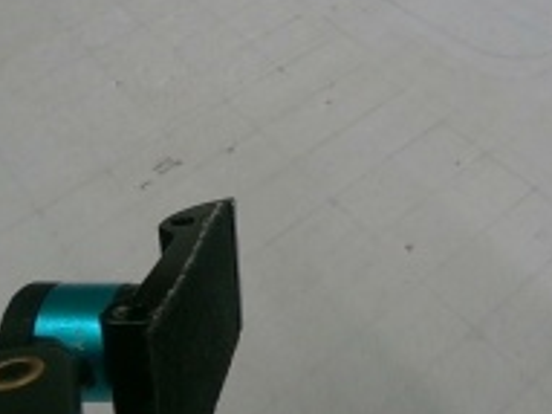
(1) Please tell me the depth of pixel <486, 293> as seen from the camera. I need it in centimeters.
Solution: approximately 16.2 centimeters
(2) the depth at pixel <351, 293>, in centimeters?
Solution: approximately 16.8 centimeters
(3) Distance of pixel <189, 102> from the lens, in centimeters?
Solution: approximately 22.3 centimeters
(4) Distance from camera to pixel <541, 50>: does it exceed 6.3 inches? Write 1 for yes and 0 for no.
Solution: 1
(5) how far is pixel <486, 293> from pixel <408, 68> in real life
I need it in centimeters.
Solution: approximately 9.2 centimeters
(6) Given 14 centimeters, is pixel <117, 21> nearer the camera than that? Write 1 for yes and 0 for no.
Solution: 0
